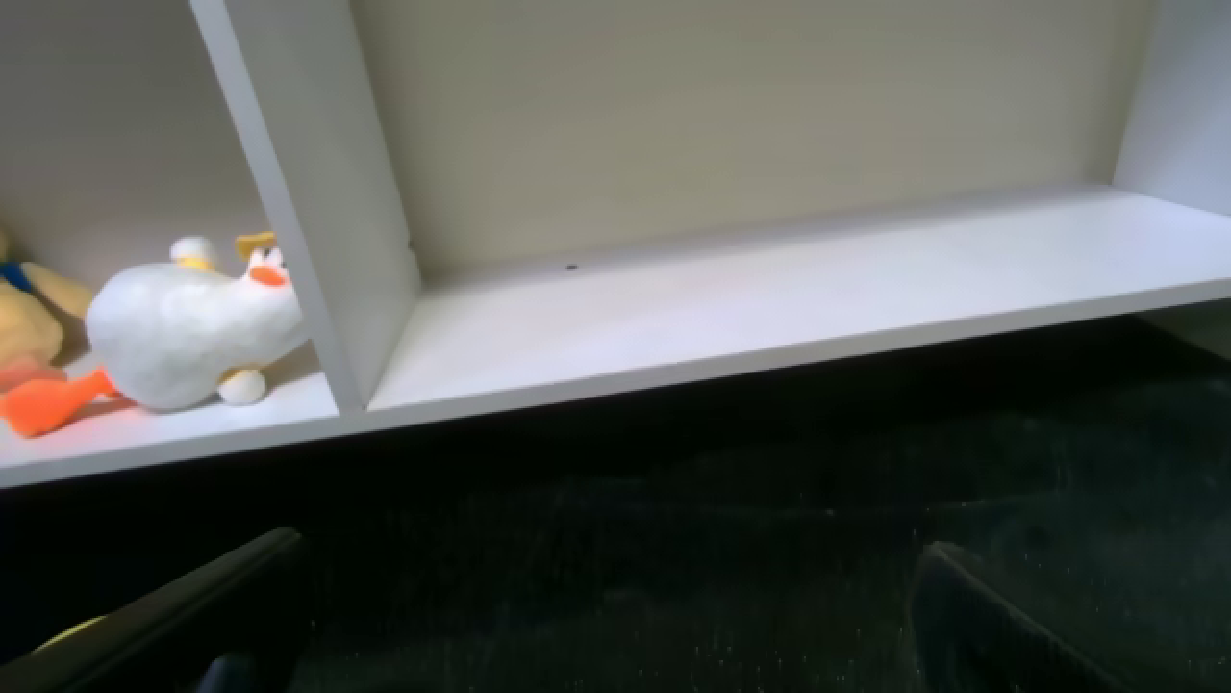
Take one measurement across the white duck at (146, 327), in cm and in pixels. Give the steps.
Actual size ≈ 7.4 cm
Opposite edges: (137, 266), (158, 408)
Size in pixels = √((158 − 137)² + (408 − 266)²) = 144 px
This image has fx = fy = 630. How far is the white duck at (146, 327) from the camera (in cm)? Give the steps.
Distance = focal length × actual size ÷ size in pixels = 630 × 7.4 ÷ 144 = 32.4 cm
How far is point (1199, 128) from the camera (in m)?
0.450
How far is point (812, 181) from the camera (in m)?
0.493
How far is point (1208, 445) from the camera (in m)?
0.331
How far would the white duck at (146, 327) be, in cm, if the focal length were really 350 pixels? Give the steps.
Distance = focal length × actual size ÷ size in pixels = 350 × 7.4 ÷ 144 = 18.0 cm
